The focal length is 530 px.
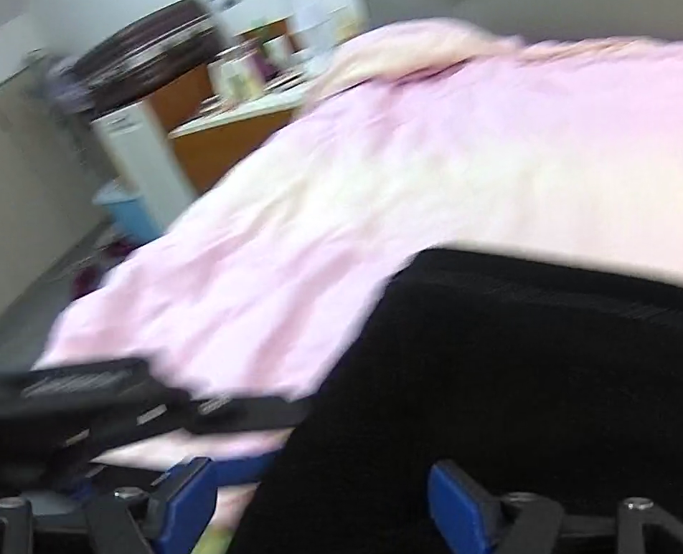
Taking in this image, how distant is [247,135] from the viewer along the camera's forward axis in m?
1.58

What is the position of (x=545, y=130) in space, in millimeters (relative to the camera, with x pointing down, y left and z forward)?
(-188, -254, 626)

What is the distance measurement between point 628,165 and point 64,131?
2.97 meters

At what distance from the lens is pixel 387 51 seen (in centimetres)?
92.1

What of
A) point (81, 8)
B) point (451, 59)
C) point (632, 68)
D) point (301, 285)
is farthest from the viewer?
point (81, 8)

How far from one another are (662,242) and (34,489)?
48.7 cm

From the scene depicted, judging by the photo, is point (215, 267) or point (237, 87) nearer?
point (215, 267)

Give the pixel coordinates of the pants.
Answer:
(547, 405)

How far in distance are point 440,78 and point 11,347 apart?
8.240 ft

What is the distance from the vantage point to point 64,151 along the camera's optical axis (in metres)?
2.74

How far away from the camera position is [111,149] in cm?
204.6

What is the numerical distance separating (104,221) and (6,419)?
3.17 meters

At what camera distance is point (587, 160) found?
545 millimetres

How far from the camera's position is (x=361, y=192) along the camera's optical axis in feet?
2.21

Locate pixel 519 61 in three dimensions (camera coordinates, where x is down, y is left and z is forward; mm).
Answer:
(-373, -301, 833)

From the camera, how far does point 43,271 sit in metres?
2.75

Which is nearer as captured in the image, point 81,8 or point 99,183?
point 81,8

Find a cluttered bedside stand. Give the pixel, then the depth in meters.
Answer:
(232,111), 1.600 meters

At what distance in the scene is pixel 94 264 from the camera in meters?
2.74
